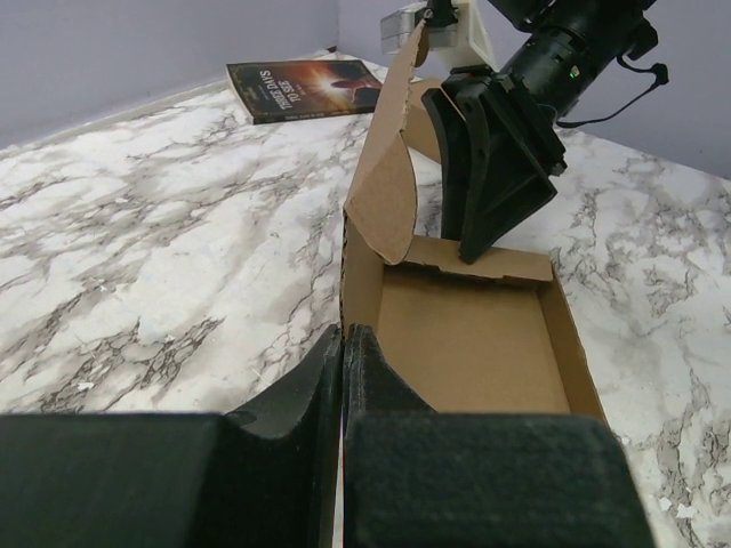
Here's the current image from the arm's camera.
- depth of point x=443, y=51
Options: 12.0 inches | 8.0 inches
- 12.0 inches
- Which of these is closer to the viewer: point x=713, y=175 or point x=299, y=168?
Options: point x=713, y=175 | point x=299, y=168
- point x=299, y=168
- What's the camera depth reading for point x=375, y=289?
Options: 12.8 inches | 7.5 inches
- 12.8 inches
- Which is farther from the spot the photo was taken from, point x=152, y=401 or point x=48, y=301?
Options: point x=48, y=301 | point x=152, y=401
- point x=48, y=301
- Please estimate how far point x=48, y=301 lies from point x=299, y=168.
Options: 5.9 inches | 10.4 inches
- 10.4 inches
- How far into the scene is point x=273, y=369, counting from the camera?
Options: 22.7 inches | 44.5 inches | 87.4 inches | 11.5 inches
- 11.5 inches
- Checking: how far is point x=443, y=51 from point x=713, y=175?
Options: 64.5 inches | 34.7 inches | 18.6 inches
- 18.6 inches
